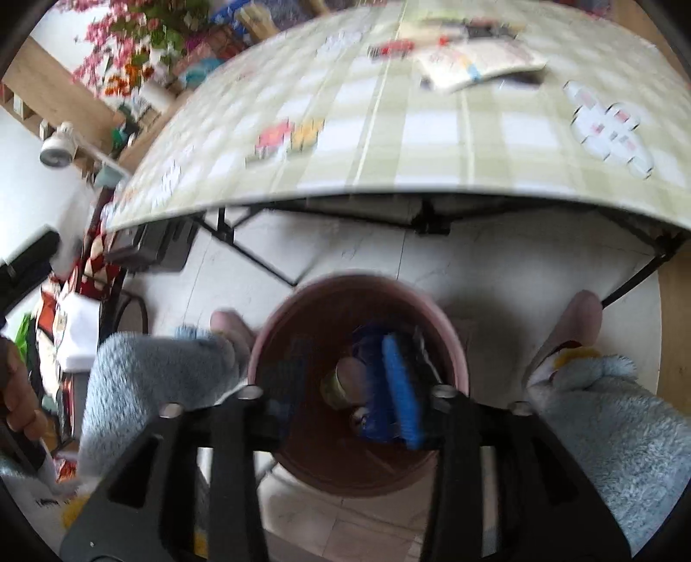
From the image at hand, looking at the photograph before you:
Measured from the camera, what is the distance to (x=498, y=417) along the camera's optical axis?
68 millimetres

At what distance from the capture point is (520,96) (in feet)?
0.42

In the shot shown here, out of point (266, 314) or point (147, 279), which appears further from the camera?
point (147, 279)

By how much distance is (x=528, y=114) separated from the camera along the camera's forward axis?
0.12m

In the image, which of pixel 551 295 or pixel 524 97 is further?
pixel 551 295

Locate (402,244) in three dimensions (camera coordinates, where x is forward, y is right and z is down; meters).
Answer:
(0.676, 0.145, -0.085)

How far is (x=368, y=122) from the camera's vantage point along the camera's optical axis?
16.8cm

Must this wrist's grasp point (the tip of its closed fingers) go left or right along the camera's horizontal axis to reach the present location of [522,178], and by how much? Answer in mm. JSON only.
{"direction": "right", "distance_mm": 92}

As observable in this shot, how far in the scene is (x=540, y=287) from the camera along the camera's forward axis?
499 mm

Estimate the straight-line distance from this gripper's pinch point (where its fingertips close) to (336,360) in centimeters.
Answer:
33.7

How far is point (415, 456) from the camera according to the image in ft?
0.80

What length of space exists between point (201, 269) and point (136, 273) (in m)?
0.78

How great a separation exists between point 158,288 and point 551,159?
1453 millimetres

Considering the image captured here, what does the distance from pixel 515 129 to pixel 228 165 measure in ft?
0.80

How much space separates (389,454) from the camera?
0.997 feet

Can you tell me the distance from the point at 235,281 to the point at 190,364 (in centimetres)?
51.0

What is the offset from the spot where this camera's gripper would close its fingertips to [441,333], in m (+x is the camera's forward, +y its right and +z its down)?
(0.128, 0.097, 0.021)

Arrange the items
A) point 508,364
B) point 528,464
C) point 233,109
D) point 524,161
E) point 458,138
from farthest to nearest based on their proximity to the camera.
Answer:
point 508,364, point 233,109, point 458,138, point 524,161, point 528,464

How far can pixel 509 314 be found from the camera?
20.24 inches

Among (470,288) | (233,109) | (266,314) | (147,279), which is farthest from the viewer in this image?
(147,279)

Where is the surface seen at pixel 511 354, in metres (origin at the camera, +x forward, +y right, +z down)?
(0.485, 0.361, 0.169)

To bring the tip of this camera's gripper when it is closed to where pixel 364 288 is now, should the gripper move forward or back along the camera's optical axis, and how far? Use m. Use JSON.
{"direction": "forward", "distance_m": 0.186}

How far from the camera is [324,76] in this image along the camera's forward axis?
0.744ft

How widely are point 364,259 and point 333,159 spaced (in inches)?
21.29

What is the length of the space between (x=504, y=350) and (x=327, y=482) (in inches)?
17.99

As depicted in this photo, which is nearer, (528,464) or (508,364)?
(528,464)

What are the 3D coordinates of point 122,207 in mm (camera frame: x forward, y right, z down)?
(393, -464, -145)
